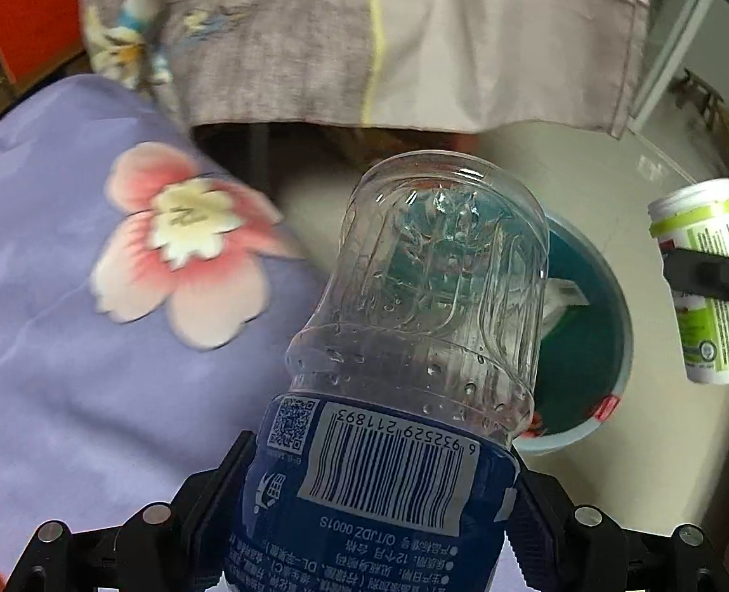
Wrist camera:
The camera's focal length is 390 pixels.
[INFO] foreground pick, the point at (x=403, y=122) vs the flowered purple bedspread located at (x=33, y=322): flowered purple bedspread located at (x=33, y=322)
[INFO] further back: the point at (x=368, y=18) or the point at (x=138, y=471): point at (x=368, y=18)
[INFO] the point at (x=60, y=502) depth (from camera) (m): 0.15
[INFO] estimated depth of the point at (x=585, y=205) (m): 0.97
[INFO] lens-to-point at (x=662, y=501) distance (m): 0.58
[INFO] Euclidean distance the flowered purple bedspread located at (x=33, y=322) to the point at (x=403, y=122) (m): 0.47
